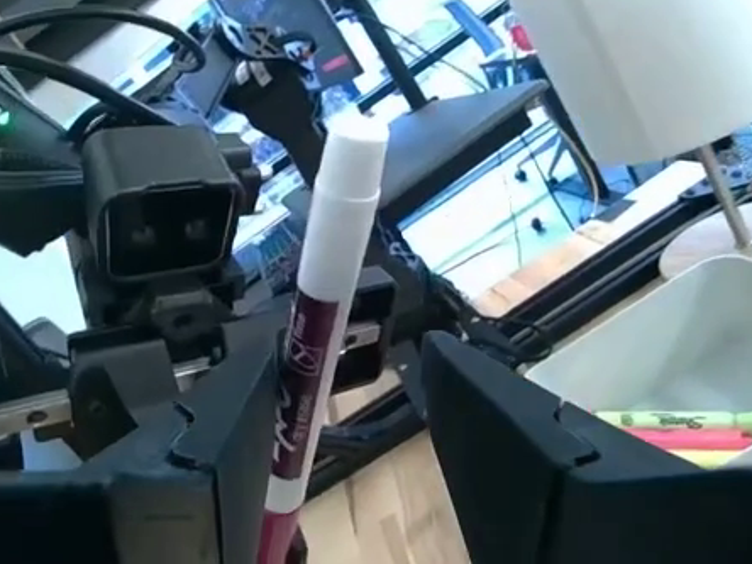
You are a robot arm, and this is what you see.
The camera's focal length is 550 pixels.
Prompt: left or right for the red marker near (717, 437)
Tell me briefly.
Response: Right, no doubt.

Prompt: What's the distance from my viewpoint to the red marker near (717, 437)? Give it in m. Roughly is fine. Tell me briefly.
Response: It's 0.37 m away.

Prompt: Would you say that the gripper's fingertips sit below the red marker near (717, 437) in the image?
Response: No.

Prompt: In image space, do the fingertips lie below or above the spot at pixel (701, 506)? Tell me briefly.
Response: In the image, the fingertips are above the spot at pixel (701, 506).

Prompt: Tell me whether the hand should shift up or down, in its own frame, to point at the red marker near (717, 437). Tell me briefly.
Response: You'd move down.

